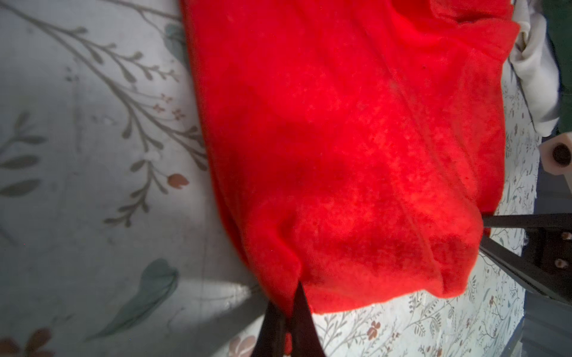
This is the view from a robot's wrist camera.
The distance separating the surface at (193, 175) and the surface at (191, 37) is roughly 44mm.
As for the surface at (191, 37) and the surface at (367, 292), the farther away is the surface at (367, 292).
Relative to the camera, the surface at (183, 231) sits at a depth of 74mm.
